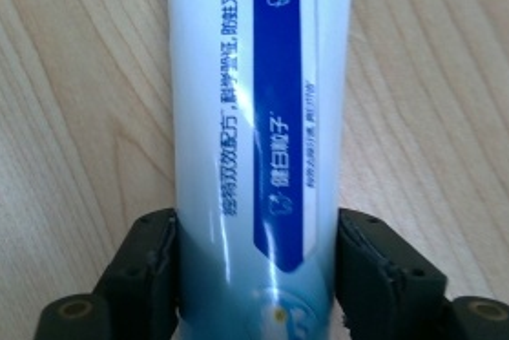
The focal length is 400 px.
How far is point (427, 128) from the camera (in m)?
0.116
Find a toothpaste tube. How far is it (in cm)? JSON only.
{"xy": [258, 48], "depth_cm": 8.7}
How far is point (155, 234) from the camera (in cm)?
8.0
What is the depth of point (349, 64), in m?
0.115
